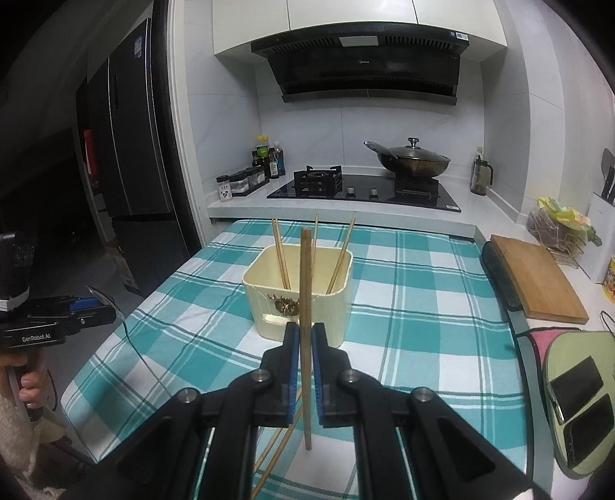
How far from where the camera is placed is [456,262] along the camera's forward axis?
1.777 ft

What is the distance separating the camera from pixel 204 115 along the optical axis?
790mm

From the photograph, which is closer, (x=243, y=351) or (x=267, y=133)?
(x=243, y=351)

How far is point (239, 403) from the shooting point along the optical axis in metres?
0.061

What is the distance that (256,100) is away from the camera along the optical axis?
110.8 cm

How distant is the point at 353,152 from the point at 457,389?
1.197m

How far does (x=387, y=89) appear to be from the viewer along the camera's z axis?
834mm

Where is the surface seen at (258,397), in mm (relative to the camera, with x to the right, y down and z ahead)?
(-15, 44, 69)

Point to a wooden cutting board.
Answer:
(537,277)

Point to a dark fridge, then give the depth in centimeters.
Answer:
(127,153), 86.2 centimeters

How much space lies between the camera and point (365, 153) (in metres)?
1.139

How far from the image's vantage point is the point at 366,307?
45.5 cm

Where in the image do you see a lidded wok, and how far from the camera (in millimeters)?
(408, 160), 738 millimeters

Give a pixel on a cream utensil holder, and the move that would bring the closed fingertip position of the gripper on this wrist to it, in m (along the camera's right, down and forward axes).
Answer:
(330, 315), offset (0.037, 0.035, 0.202)

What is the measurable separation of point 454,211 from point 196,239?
1.048 m

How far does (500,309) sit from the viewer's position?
15.00 inches

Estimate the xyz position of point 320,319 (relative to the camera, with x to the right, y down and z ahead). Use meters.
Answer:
(0.025, 0.077, 0.337)

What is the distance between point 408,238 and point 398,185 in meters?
0.337

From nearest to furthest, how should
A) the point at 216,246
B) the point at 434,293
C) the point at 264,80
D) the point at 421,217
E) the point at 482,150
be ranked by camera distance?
the point at 434,293 → the point at 421,217 → the point at 216,246 → the point at 482,150 → the point at 264,80

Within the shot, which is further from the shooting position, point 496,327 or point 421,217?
point 421,217

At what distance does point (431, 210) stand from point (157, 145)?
1.117 metres
